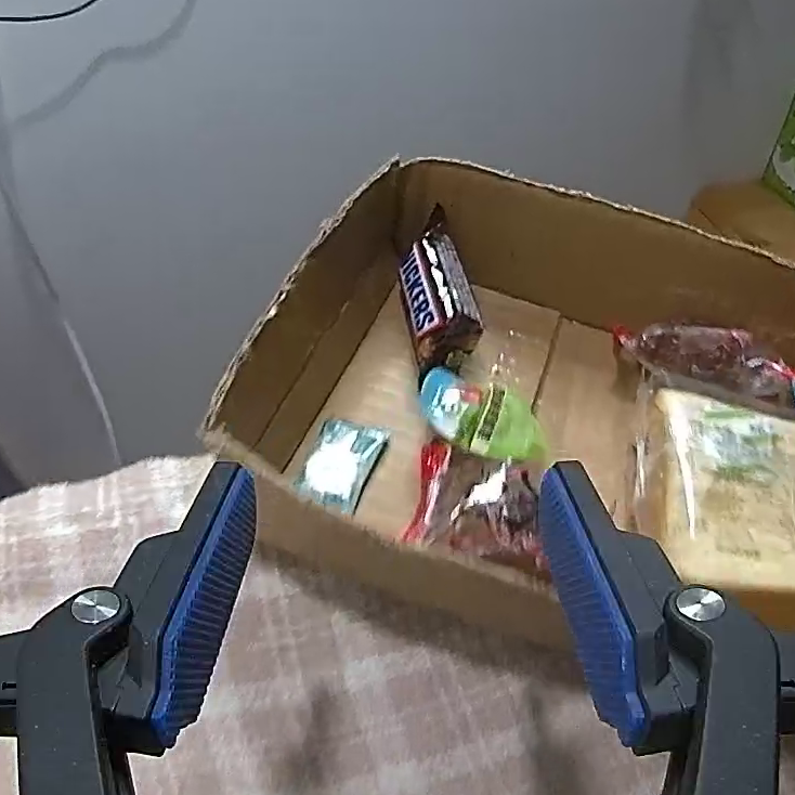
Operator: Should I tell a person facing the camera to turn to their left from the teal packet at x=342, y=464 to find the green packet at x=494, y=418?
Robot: yes
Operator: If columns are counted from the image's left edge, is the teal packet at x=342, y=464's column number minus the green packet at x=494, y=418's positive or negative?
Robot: negative
